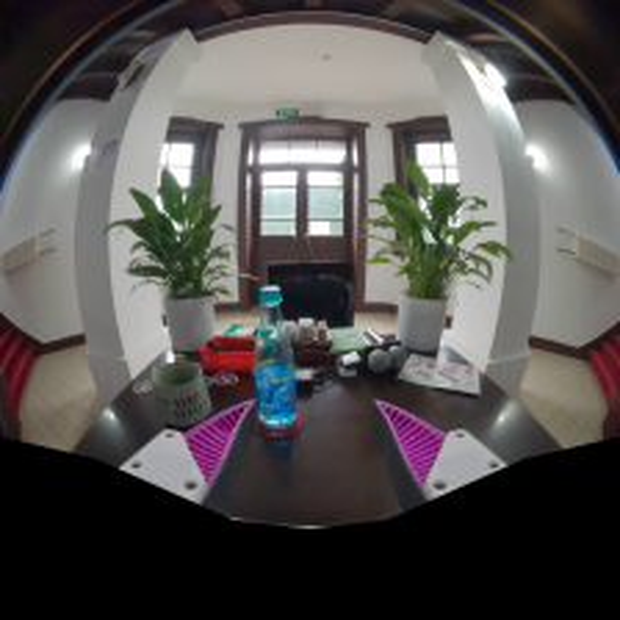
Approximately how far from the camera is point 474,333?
1.218 meters

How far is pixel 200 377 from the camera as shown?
1.222ft

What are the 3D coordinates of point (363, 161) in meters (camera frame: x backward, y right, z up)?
(-3.047, 0.776, 2.173)

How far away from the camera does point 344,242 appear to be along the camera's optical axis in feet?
12.305

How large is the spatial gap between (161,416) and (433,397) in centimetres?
55.0

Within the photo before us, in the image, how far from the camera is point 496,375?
3.502 ft

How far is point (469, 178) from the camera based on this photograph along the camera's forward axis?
107.2cm

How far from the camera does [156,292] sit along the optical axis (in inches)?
56.14

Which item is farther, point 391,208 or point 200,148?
point 200,148

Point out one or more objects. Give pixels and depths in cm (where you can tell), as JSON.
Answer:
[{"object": "leafy plant", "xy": [178, 244], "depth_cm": 48.8}, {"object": "clear water bottle", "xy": [275, 375]}, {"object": "wooden double door", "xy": [303, 200], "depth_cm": 358.2}, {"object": "dark table", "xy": [333, 466], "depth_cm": 29.3}]

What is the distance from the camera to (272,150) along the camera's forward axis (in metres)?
3.335

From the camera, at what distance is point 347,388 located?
1.634 ft

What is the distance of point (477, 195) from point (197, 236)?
4.689ft

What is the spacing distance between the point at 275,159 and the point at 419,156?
2316 mm

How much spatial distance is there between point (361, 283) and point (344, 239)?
78.2cm

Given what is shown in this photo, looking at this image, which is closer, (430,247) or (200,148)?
(430,247)

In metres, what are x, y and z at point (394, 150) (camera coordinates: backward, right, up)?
(-2.910, 1.249, 2.378)
